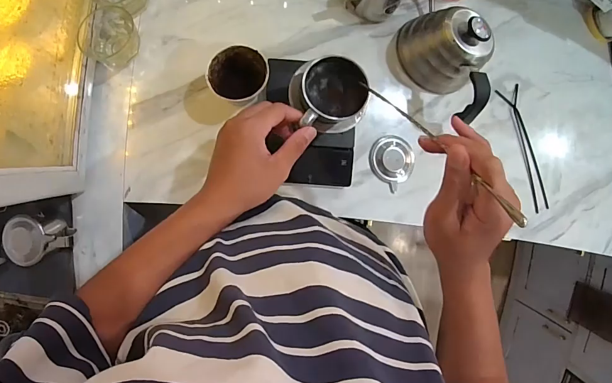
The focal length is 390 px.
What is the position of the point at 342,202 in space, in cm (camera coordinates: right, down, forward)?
(5.6, 1.6, 58.9)

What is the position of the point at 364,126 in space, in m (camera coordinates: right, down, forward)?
(0.092, -0.104, 0.602)

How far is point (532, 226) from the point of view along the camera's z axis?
2.110 feet

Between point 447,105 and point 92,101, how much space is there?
1.855ft

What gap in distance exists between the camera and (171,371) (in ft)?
0.619

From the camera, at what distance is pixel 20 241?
42.5cm

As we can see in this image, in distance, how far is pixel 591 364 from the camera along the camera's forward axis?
953 mm

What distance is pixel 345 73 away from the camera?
1.353ft

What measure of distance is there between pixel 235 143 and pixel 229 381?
251 mm

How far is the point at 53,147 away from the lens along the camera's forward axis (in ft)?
1.389

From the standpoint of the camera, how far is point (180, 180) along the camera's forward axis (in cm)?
55.9

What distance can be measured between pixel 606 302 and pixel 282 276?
1.223m

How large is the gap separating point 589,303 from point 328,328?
125.1 cm

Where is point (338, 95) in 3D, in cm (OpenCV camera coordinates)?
(3.8, -10.9, 42.7)

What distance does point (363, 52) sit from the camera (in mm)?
589

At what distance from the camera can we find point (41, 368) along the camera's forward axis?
0.223 meters

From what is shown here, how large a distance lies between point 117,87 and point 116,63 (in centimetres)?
4.1
